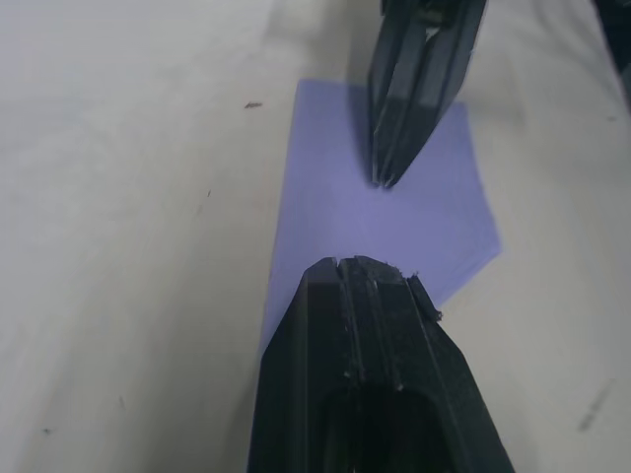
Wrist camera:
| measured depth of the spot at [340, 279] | 2.9 in |
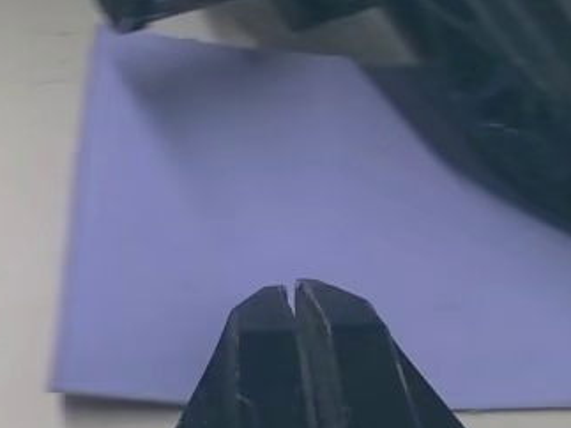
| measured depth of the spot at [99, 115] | 5.0 in |
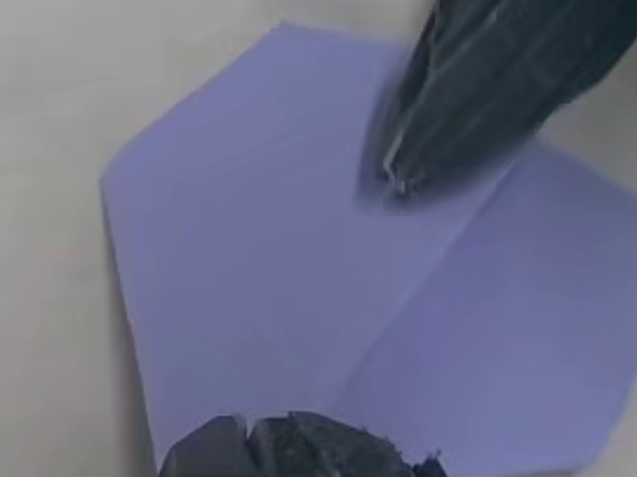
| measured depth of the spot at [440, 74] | 6.6 in |
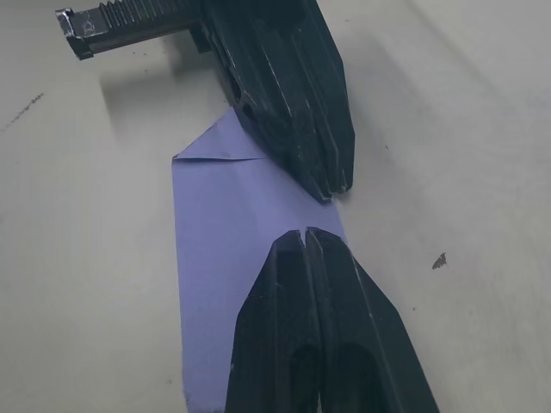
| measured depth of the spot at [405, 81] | 5.8 in |
